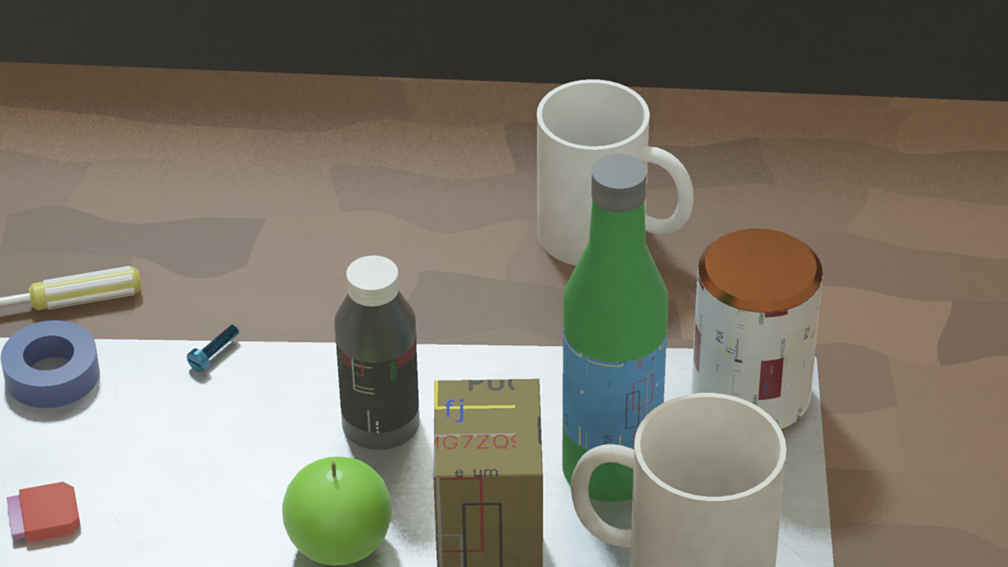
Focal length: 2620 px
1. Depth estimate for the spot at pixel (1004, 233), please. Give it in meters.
roughly 1.75 meters
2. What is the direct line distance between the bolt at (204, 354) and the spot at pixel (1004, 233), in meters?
roughly 0.54 meters
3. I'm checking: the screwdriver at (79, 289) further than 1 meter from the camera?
yes
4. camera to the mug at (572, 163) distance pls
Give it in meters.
roughly 1.67 meters
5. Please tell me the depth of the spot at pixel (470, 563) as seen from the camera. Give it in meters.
roughly 1.46 meters
